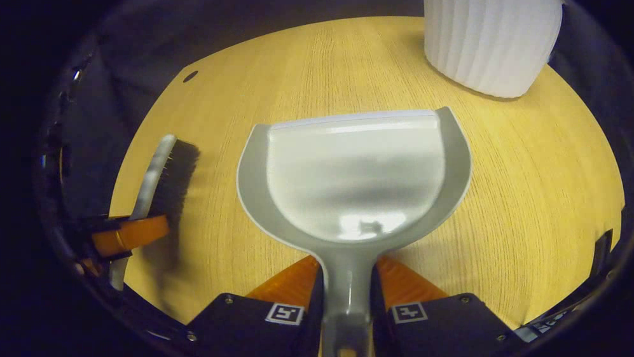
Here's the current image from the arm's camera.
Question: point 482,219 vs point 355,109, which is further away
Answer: point 355,109

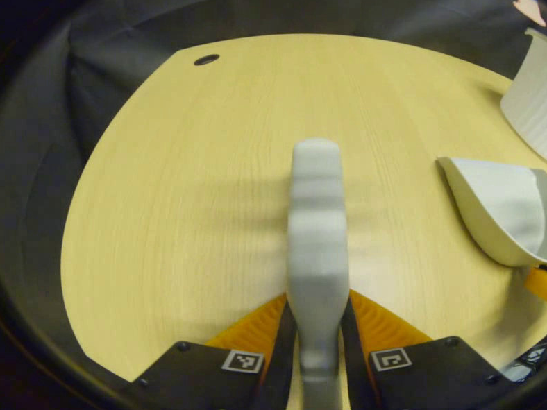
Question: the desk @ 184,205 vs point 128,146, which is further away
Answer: point 128,146

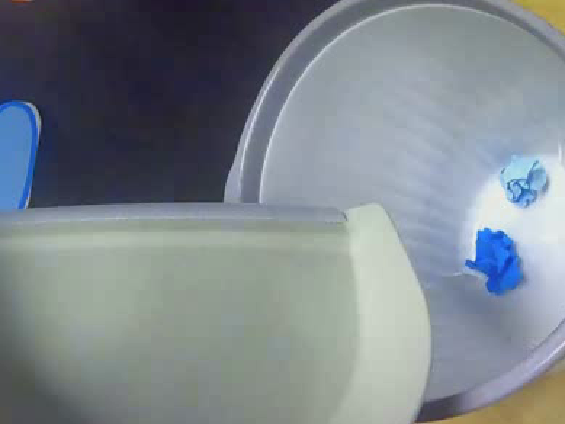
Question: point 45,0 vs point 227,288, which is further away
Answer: point 45,0

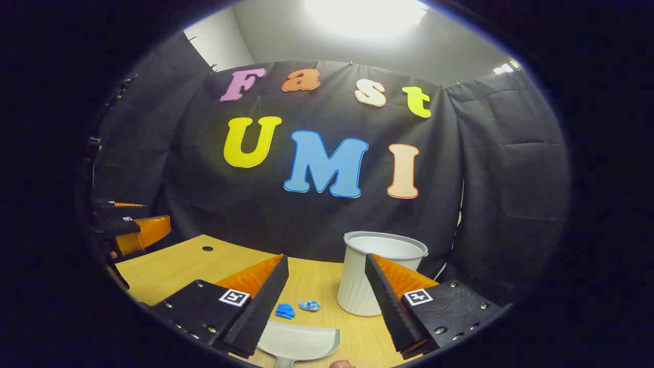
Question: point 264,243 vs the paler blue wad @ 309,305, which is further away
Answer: point 264,243

